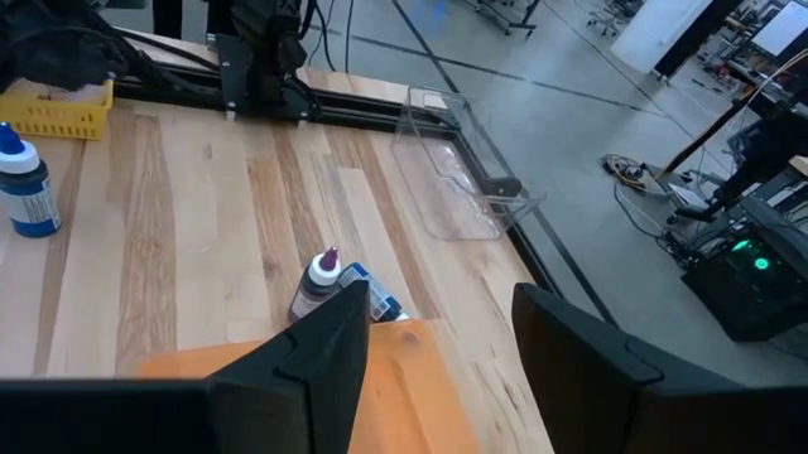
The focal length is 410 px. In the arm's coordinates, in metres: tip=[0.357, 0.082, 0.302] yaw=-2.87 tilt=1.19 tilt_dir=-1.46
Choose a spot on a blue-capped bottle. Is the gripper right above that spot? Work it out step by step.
Blue-capped bottle: pixel (27, 194)
Going straight down, the gripper lands: below the image
Error right in the image ≈ -0.264 m
Error up in the image ≈ 0.204 m
Image right, in the arm's axes = (cos(yaw), sin(yaw)) = (cos(-2.87), sin(-2.87)) = (-0.963, -0.268)
Image up, in the arm's axes = (-sin(yaw), cos(yaw)) = (0.268, -0.963)
Move = error right · image right + error up · image up = -0.264 · (-0.963, -0.268) + 0.204 · (0.268, -0.963) = (0.309, -0.126) m
Goal = tip + move = (0.357, 0.082) + (0.309, -0.126) = (0.666, -0.044) m
Distance to move = √(0.309² + (-0.126)²) = 0.334 m
Lined up (within 0.02 m)? 0.334 ≥ 0.02, so no
